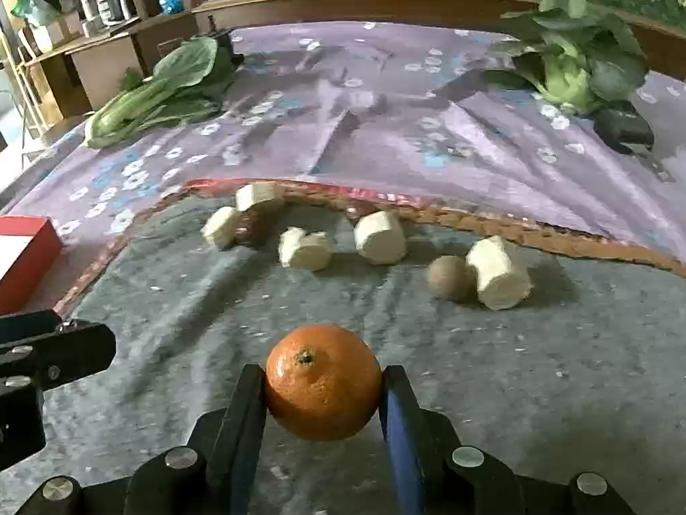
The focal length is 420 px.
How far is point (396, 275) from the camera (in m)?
0.23
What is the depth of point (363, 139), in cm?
33.6
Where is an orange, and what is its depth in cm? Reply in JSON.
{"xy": [323, 381], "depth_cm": 10.5}
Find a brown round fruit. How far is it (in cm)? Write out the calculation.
Pixel: (451, 277)
Edges: (451, 255), (451, 300)
Size in the image = 300 - 255 = 45 px
Physical size: about 2.2 cm
Depth = focal length * physical size / size in the image = 420 * 2.2 / 45 = 20.5 cm
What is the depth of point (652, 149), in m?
0.28
